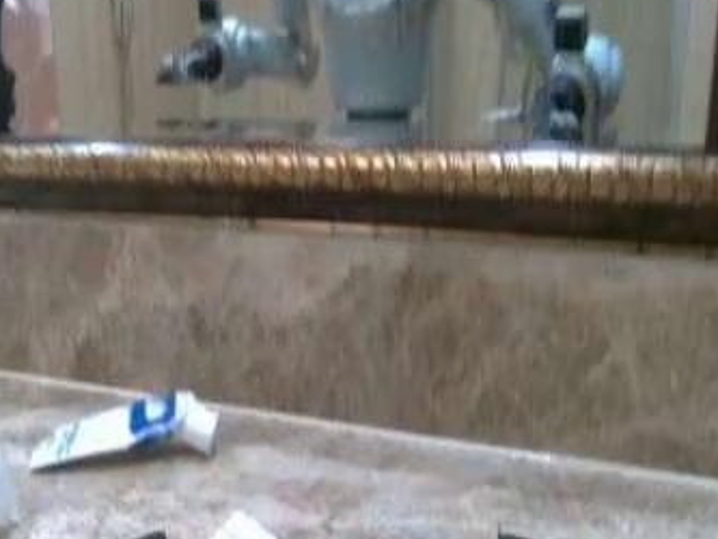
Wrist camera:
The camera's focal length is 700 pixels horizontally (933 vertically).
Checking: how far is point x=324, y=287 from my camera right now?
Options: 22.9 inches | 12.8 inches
22.9 inches
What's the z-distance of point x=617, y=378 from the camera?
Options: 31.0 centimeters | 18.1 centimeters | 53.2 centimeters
53.2 centimeters
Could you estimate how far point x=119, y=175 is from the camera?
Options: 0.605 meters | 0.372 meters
0.605 meters
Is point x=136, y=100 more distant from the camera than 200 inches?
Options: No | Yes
No
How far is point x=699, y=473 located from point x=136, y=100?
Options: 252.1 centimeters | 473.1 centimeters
252.1 centimeters
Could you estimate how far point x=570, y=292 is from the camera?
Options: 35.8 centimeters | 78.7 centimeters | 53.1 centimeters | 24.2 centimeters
53.1 centimeters
